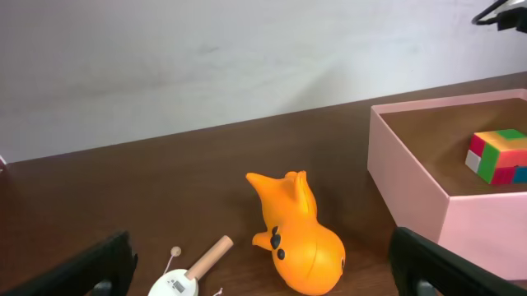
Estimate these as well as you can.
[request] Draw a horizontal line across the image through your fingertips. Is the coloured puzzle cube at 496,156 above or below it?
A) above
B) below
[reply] A
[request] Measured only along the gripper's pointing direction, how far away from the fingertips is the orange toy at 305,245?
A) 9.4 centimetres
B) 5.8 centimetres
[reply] A
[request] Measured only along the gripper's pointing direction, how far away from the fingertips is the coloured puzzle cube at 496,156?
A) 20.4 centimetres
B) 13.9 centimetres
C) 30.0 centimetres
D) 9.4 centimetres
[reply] A
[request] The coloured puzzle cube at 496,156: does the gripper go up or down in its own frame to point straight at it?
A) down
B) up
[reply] A
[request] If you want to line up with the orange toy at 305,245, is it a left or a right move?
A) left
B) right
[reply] B
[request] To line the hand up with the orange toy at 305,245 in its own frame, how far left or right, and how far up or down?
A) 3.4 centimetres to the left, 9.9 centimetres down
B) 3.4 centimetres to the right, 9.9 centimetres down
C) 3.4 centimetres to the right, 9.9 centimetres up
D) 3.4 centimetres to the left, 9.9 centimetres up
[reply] B
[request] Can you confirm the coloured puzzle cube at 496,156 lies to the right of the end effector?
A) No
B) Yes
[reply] B
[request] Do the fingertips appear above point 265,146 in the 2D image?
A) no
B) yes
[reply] A
